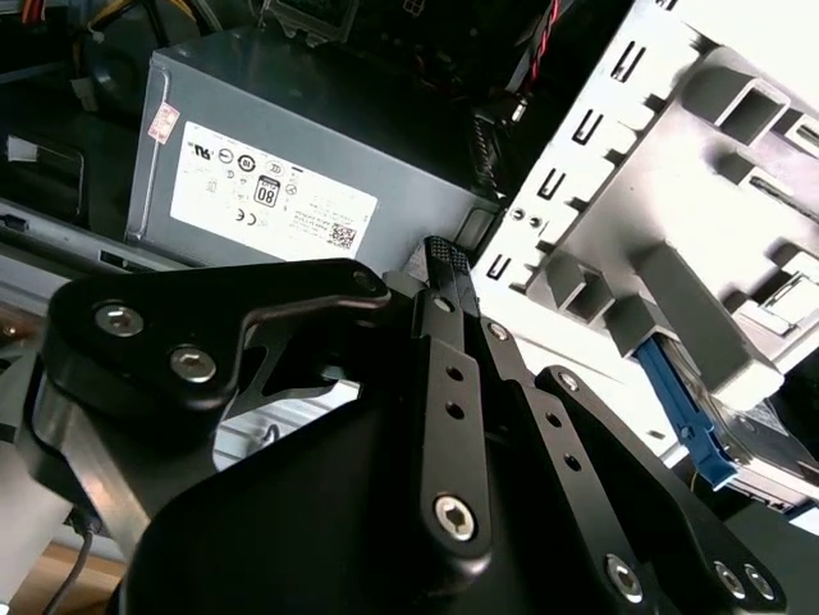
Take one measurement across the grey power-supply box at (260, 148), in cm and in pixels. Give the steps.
Actual span ≈ 13.6 cm
Endpoints: (140, 143), (468, 157)
Span in pixels = √((468 − 140)² + (157 − 143)²) = 328 px
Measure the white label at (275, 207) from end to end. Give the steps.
Actual span ≈ 7.7 cm
Endpoints: (177, 168), (360, 242)
Span in pixels = √((360 − 177)² + (242 − 168)²) = 197 px
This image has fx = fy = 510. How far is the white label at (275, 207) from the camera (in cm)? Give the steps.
Distance from the camera = focal length × actual span ÷ span in pixels = 510 × 7.7 ÷ 197 = 19.9 cm
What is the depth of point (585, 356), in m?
0.44
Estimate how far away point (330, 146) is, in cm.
19.1
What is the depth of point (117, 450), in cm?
6.7
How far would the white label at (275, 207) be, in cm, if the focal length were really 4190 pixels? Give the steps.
Distance from the camera = focal length × actual span ÷ span in pixels = 4190 × 7.7 ÷ 197 = 163.8 cm
